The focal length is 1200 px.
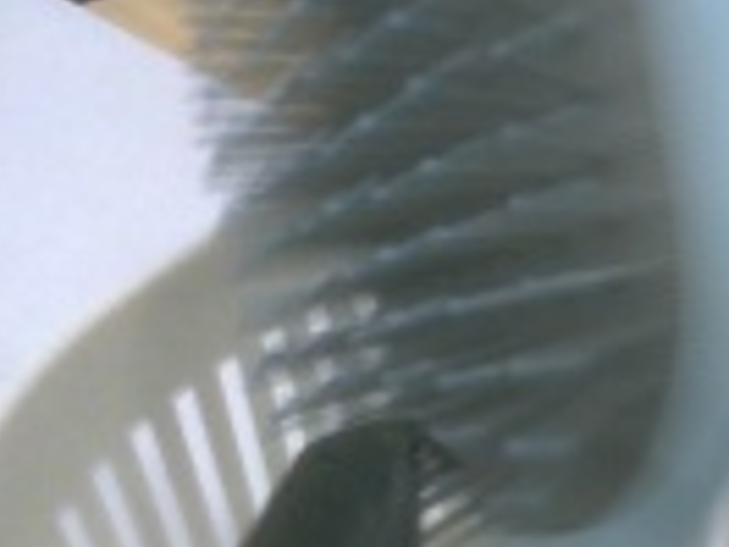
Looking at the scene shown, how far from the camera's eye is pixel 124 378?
167mm

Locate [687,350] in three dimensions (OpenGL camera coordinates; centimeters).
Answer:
(2.4, -0.6, -8.7)

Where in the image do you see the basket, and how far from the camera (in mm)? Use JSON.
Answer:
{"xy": [69, 444], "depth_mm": 161}

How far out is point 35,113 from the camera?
0.414 m

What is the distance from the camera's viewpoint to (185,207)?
36.8cm

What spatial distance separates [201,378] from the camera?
0.177m

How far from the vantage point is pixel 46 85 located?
0.428 metres

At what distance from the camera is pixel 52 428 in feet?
0.517

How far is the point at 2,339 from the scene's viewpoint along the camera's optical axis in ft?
1.061

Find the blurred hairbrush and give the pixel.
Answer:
(488, 124)

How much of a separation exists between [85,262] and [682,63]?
0.282 metres

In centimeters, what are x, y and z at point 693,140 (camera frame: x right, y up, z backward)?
(2.3, 0.9, -8.4)

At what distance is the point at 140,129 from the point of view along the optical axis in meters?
0.403
